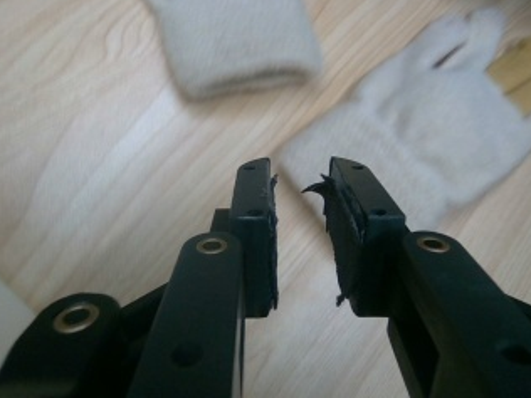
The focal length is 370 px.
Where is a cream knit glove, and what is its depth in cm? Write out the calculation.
Position in the image: (239, 41)
Opposite edges: (163, 47), (318, 47)
Span in the image = 318 - 163 = 155 px
Physical span ≈ 7.8 cm
Distance from the camera = focal length × physical span / span in the image = 370 × 7.8 / 155 = 18.6 cm
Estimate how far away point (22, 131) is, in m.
0.159
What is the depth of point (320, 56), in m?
0.191
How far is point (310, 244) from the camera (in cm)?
17.4
